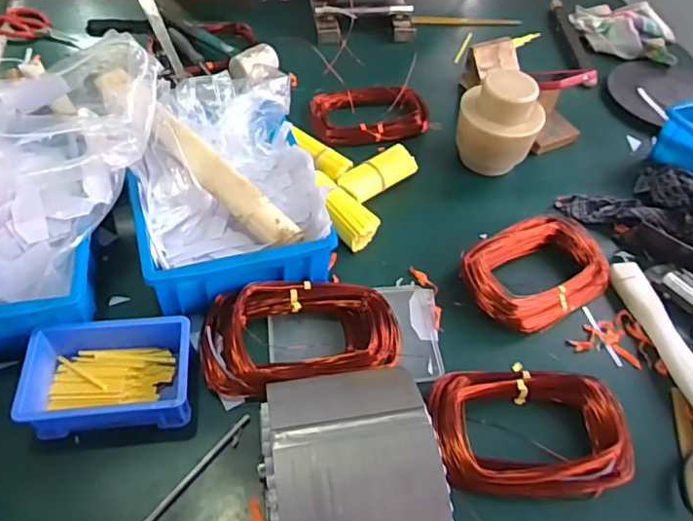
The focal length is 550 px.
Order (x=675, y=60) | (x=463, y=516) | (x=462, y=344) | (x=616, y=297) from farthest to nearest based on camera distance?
(x=675, y=60) → (x=616, y=297) → (x=462, y=344) → (x=463, y=516)

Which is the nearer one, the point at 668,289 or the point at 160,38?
the point at 668,289

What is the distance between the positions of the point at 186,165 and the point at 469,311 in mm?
368

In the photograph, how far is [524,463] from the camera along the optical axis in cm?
53.6

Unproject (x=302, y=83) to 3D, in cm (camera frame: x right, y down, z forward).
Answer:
(-7.2, -28.8, 89.6)

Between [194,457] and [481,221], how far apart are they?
461 millimetres

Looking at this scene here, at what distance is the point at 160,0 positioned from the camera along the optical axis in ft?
3.502

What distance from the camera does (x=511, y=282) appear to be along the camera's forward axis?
26.78 inches

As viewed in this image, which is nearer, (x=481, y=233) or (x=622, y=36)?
(x=481, y=233)

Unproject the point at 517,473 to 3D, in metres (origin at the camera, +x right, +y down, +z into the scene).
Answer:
(0.161, 0.200, 0.517)

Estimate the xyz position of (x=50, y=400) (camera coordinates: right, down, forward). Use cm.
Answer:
(-28.6, 13.5, 53.0)

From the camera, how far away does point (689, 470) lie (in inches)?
21.48

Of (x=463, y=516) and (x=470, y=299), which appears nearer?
(x=463, y=516)

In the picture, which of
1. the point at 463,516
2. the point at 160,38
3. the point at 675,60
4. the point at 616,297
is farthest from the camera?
the point at 675,60

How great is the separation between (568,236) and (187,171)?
469mm

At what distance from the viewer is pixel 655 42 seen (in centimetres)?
105.6

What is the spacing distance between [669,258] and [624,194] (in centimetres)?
13.0

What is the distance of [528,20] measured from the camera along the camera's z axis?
3.676ft

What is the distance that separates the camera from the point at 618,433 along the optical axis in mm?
536

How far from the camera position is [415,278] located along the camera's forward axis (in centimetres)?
67.1

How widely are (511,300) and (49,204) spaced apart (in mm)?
517

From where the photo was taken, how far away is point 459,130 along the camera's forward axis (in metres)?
0.781

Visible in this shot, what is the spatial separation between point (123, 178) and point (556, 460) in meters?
0.544
